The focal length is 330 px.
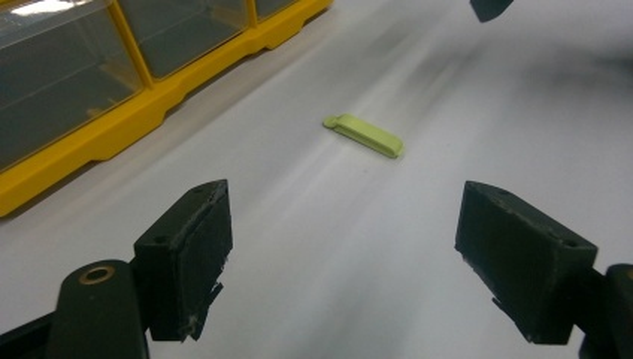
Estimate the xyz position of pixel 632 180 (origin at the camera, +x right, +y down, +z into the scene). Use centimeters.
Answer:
(23.6, 0.0, 24.1)

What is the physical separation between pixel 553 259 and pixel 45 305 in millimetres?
233

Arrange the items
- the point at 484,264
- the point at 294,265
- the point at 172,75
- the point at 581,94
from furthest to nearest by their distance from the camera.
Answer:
the point at 581,94 → the point at 172,75 → the point at 294,265 → the point at 484,264

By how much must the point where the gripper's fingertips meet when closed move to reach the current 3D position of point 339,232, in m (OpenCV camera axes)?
(0.005, 0.027, 0.096)

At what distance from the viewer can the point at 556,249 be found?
6.8 centimetres

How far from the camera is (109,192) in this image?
0.738 feet

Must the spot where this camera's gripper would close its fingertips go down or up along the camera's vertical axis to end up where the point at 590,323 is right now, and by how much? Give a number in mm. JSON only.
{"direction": "down", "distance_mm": 23}

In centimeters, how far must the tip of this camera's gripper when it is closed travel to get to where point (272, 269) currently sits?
9.9

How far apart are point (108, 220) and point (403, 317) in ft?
0.636

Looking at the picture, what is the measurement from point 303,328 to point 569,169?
0.756 feet

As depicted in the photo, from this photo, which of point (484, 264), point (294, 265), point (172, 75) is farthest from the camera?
point (172, 75)

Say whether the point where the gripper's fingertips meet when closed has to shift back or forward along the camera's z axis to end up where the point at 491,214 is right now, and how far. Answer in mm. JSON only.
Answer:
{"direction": "back", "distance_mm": 27}

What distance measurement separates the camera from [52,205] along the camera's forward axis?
0.218 meters

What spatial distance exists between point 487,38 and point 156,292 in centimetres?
41.5

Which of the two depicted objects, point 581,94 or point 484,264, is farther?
point 581,94

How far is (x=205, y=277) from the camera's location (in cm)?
7.6

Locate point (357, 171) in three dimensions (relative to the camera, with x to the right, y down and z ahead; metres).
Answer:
(0.030, -0.006, 0.241)

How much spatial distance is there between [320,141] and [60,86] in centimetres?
17.9

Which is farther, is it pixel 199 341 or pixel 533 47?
pixel 533 47

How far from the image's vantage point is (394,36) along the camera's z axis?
361 mm

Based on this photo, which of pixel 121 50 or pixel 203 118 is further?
pixel 203 118

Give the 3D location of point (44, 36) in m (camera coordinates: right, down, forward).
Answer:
(-0.159, -0.083, 0.187)

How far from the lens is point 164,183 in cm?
23.1

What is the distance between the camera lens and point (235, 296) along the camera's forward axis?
0.183m

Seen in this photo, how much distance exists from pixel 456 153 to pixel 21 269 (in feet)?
0.983

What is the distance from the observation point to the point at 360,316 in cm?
17.8

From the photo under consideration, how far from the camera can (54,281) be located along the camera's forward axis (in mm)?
185
